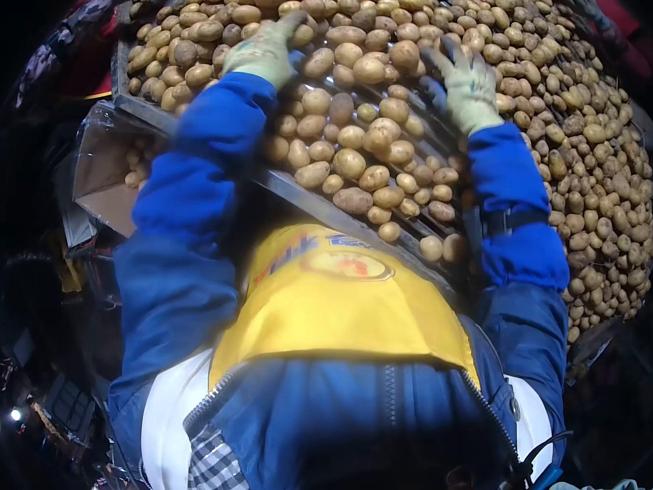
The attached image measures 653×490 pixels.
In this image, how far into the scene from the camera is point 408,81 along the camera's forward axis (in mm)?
357

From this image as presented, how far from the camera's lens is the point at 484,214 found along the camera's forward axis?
303 mm

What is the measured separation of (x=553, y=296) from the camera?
0.183 meters

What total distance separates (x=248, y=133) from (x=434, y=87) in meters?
0.286

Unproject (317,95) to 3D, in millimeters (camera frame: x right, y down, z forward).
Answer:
(-18, -227, 335)

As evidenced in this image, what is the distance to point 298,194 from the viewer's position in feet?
1.217

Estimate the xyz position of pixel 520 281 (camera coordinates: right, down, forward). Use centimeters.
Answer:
(20.8, 3.4, 21.0)

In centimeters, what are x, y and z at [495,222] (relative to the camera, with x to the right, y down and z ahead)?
(22.0, -3.5, 27.7)

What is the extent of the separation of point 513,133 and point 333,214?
300 millimetres

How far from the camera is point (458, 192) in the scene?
1.390 feet

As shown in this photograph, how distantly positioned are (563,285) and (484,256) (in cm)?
11.7

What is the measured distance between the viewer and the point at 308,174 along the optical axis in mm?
371

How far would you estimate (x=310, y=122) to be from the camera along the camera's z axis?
35.6cm

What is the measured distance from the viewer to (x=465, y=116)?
28.5 cm

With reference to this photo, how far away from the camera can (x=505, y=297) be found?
210 millimetres
